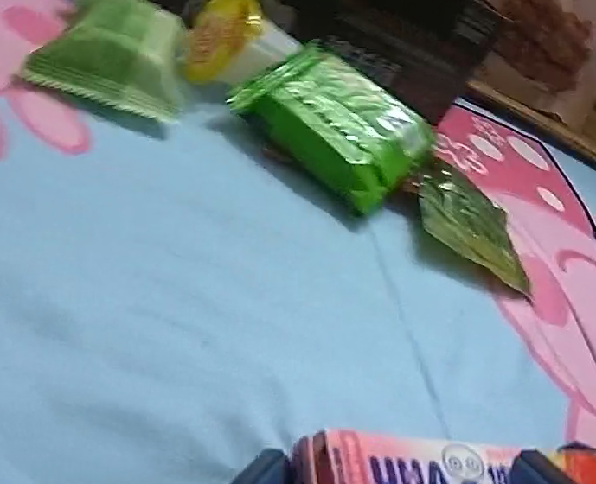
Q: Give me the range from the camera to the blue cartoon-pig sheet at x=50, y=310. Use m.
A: About 0.16 m from the camera.
